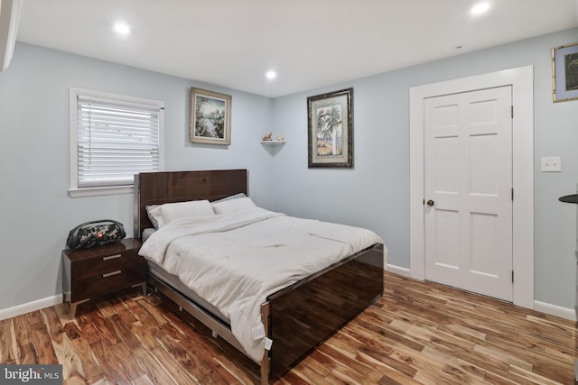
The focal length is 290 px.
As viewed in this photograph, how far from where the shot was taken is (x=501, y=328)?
2377mm

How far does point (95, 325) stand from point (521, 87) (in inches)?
168

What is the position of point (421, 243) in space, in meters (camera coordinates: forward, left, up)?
(3.32, -1.50, -0.58)

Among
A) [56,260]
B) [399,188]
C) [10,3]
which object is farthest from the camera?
[399,188]

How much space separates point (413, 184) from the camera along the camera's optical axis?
333 centimetres

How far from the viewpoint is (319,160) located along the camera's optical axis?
421cm

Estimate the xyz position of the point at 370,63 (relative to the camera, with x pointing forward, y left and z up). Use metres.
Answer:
(3.21, -0.90, 1.42)

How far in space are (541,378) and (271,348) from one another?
1698mm

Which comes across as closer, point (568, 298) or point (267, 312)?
point (267, 312)

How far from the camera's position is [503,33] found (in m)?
2.51

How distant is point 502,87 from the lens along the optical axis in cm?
274

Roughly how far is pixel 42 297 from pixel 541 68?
16.4 feet

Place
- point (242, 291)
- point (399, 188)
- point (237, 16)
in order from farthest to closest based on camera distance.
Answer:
1. point (399, 188)
2. point (237, 16)
3. point (242, 291)

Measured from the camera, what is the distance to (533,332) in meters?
2.32

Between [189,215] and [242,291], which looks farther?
[189,215]

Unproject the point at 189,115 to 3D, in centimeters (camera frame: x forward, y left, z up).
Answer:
(376, 128, 99)

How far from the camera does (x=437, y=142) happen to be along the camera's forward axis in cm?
317

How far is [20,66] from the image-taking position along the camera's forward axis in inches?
101

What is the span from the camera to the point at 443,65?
10.1 ft

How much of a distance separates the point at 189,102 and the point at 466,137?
3235 mm

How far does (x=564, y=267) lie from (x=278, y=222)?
2.66 m

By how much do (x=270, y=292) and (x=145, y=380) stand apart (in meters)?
0.97

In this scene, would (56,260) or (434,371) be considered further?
(56,260)
